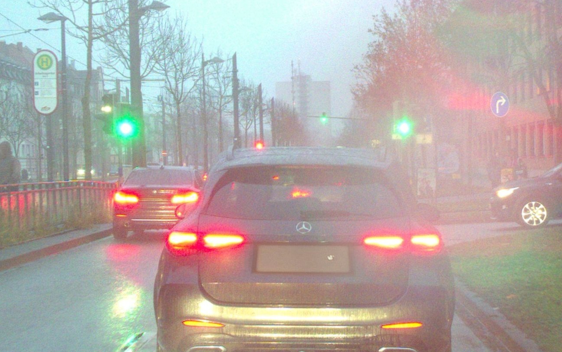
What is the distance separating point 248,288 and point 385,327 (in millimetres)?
812

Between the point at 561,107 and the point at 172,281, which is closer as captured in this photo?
the point at 172,281

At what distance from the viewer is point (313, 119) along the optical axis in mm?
8444

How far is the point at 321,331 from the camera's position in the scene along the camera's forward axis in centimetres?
835

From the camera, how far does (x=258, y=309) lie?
8.40 meters

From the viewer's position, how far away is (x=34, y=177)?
28.2 m

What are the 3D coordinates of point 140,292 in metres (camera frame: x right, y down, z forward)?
(-0.79, 0.65, 8.36)

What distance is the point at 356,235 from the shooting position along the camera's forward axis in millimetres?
8406

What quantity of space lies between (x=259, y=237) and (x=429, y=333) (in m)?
1.10

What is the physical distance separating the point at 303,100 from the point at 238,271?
1.03m

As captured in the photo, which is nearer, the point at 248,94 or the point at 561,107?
the point at 248,94

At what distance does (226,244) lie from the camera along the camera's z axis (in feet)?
27.6

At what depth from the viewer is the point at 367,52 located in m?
8.42

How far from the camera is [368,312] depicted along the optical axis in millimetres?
8336

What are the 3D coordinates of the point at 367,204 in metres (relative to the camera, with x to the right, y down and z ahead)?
(0.49, 0.16, 8.37)

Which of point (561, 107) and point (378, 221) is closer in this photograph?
point (378, 221)

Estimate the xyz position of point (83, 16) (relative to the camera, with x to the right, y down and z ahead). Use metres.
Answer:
(-5.03, -4.04, 38.29)

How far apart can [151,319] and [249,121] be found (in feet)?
4.06

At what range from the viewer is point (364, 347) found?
8302 millimetres

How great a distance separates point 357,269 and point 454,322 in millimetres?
644

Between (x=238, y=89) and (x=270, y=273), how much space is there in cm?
106
